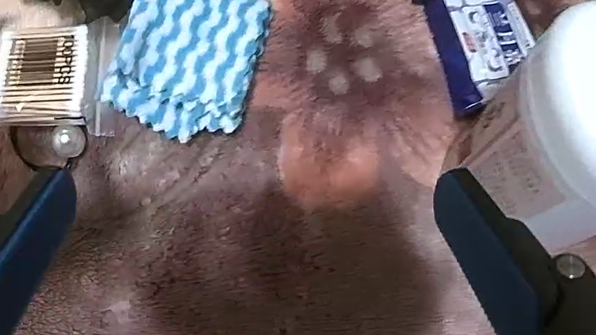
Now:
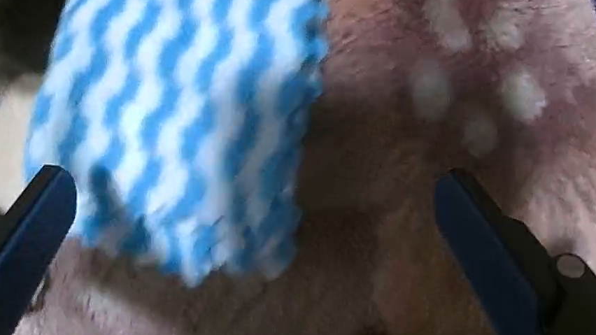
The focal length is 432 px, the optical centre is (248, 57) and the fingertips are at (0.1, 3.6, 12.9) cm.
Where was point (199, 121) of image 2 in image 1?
[207, 54]
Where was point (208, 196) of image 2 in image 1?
[205, 89]
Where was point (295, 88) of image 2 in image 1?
[253, 47]
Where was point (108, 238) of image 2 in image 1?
[143, 111]
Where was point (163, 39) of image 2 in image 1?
[194, 14]
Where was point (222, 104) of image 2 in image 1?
[219, 48]
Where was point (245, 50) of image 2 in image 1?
[233, 26]
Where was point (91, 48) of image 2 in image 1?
[157, 11]
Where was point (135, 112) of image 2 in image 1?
[174, 45]
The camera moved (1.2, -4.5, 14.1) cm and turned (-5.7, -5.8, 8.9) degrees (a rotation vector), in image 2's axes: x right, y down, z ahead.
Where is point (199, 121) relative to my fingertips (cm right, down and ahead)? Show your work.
Same point in image 1: (207, 54)
Lens distortion: small
With the camera's turn undone = (207, 54) rotated by (5.7, 5.8, -8.9) degrees = (247, 14)
Disparity in y = 14 - 121 = -107 px
Pixels from centre = 14 - 57 = -43 px
Depth = (focal length * move down - pixels from centre * move ahead) / disparity = (432 * (-4.5) - (-43) * 14.1) / (-107) = (-1944 - (-606.3)) / (-107) = -1337.7 / (-107) = 12.5 cm
Right of the camera = (x - centre x) * depth / focal length = (199 - 248) * 12.5 / 432 = -1.4 cm
Down from the camera = (y - centre y) * depth / focal length = (121 - 57) * 12.5 / 432 = 1.9 cm
Offset = (right, down, depth) - fingertips = (-1.4, 1.9, 12.5) - (0.1, 3.6, 12.9) = (-1.5, -1.7, -0.4) cm
Between the fingers? no
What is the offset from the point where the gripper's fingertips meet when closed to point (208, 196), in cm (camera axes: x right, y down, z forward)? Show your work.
Same point in image 1: (205, 89)
Lens distortion: small
With the camera's turn undone = (205, 89) rotated by (5.7, 5.8, -8.9) degrees = (251, 49)
Disparity in y = 49 - 196 = -147 px
Pixels from centre = 49 - 57 = -8 px
Depth = (focal length * move down - pixels from centre * move ahead) / disparity = (432 * (-4.5) - (-8) * 14.1) / (-147) = (-1944 - (-112.8)) / (-147) = -1831.2 / (-147) = 12.5 cm
Right of the camera = (x - centre x) * depth / focal length = (208 - 248) * 12.5 / 432 = -1.2 cm
Down from the camera = (y - centre y) * depth / focal length = (196 - 57) * 12.5 / 432 = 4.0 cm
Offset = (right, down, depth) - fingertips = (-1.2, 4.0, 12.5) - (0.1, 3.6, 12.9) = (-1.3, 0.4, -0.4) cm
Between the fingers? yes
